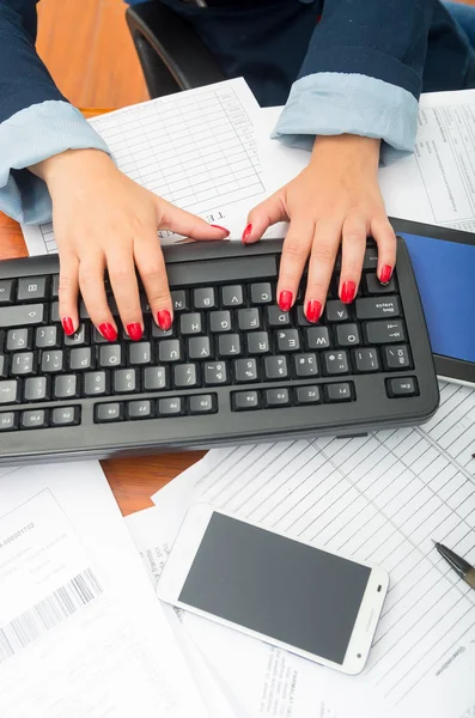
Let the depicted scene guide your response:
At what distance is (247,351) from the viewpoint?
1.53 feet

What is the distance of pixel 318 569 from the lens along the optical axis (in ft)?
1.43

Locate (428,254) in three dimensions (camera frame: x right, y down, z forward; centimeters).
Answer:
(16, -9, 52)

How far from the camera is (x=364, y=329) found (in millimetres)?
474

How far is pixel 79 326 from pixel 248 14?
0.48 meters

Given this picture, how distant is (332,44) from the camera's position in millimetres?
579

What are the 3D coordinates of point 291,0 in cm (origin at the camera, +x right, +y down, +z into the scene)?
(7, -44, 74)

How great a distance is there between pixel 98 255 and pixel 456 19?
57 centimetres

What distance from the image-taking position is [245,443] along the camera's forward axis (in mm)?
455

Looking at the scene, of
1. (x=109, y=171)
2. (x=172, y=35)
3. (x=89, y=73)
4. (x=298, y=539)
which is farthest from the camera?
(x=89, y=73)

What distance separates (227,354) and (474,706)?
0.30 meters

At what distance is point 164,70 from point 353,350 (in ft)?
1.41

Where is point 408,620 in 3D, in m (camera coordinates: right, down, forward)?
(0.12, 0.18, 0.43)

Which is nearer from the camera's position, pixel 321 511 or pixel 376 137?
pixel 321 511

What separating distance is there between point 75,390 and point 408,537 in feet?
0.89

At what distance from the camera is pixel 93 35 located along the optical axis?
1.27m

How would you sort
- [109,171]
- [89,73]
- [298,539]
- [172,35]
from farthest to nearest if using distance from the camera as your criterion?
[89,73] → [172,35] → [109,171] → [298,539]

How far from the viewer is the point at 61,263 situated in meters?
0.50

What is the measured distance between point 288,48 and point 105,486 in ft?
1.87

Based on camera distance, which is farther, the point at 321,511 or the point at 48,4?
the point at 48,4

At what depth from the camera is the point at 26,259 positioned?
1.65ft

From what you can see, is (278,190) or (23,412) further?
(278,190)

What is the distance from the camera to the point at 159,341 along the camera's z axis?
47 centimetres
